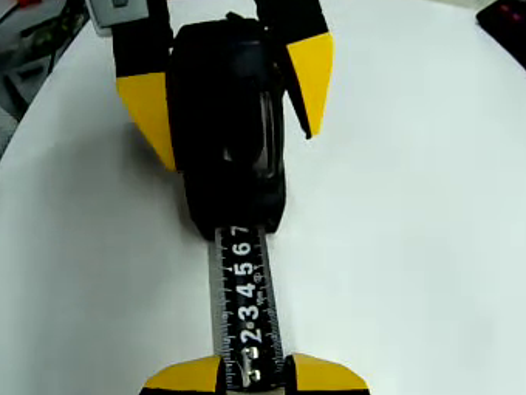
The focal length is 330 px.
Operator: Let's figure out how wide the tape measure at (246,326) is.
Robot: 2.3 centimetres
